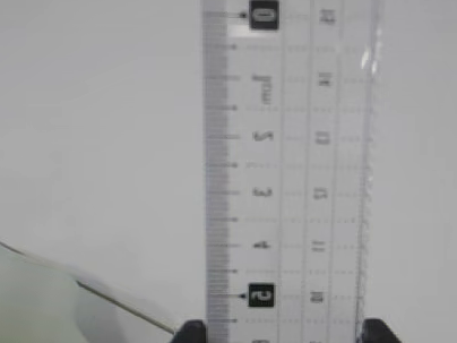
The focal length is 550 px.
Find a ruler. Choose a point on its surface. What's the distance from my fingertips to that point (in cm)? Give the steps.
Where the fingertips would meet: at (280, 336), depth ~ 12.1 cm
Ruler: at (291, 49), depth ~ 10.1 cm
Forward = object depth - fingertip depth = 10.1 - 12.1 = -2.0 cm
Right of the fingertips ~ 0.2 cm
Down from the fingertips ~ -5.6 cm
Total distance = sqrt(forward**2 + right**2 + down**2) = sqrt((-2.0)**2 + 0.2**2 + (-5.6)**2) = 5.9 cm
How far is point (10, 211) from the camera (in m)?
0.423
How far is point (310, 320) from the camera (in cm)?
11.3
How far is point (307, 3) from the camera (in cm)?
9.9
